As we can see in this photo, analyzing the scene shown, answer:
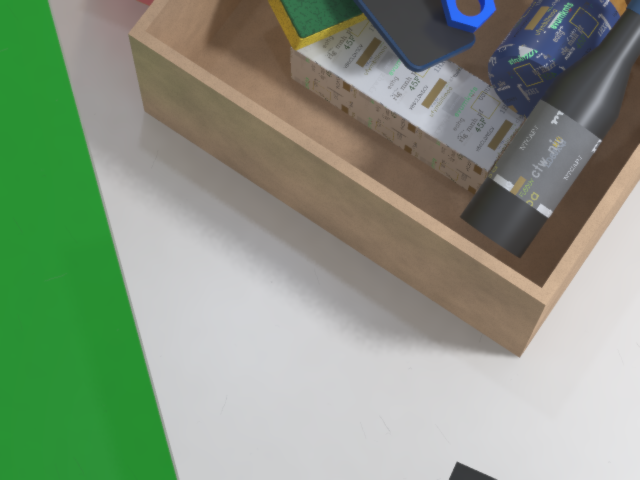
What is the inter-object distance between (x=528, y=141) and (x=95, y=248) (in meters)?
1.097

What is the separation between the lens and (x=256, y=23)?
1668 millimetres

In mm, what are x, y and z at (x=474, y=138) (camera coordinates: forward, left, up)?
(1562, -132, 86)

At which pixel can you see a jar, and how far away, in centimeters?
(547,47), 150.3 centimeters

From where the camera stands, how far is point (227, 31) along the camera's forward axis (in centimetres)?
166.5

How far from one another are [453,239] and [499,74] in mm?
179

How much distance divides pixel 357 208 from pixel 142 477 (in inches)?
37.59

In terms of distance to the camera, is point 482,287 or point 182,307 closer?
point 482,287

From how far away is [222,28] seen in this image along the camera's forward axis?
1.666 meters

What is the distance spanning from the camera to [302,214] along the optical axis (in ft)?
5.297

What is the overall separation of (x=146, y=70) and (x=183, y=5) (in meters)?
0.063

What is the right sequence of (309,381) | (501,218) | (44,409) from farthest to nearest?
(44,409) > (309,381) > (501,218)

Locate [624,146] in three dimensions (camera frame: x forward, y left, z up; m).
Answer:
(1.637, -0.272, 0.083)

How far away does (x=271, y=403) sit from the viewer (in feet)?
5.134

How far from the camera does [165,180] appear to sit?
1624 mm

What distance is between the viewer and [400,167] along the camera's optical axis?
1628 millimetres

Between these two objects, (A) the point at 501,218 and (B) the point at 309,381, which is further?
(B) the point at 309,381

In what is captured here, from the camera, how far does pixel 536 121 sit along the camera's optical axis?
1464 mm
